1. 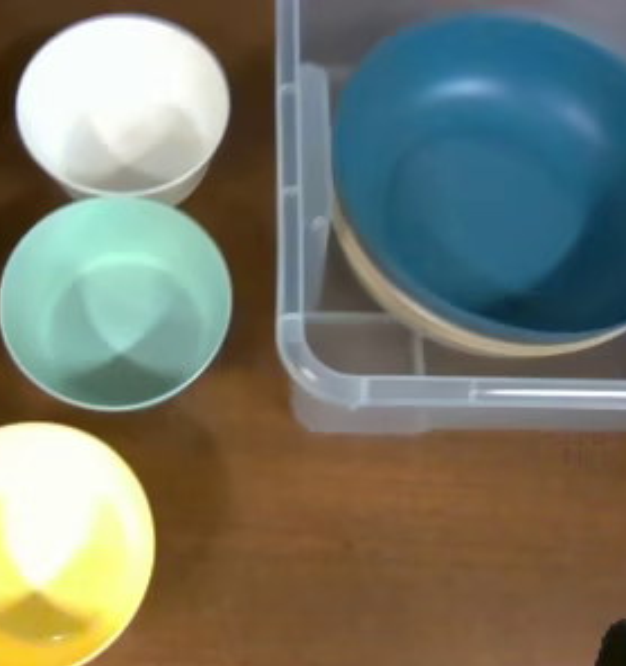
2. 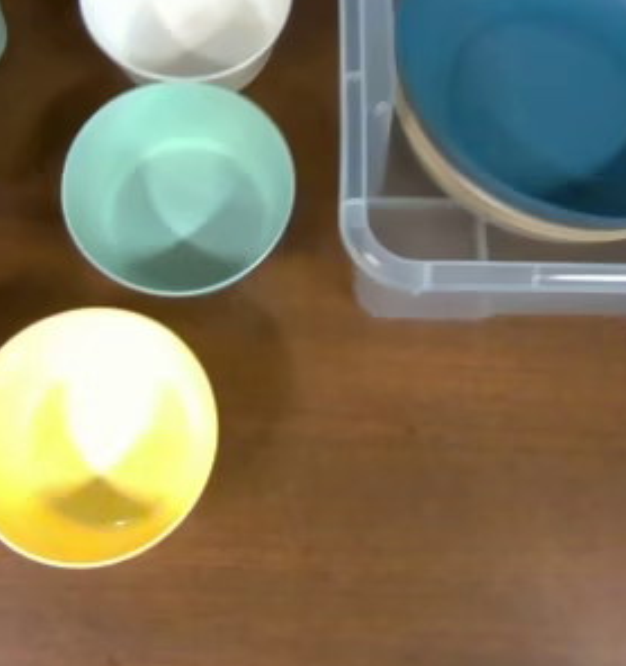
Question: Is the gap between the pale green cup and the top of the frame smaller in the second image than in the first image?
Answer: Yes

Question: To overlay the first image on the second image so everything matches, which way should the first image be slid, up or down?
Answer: Up

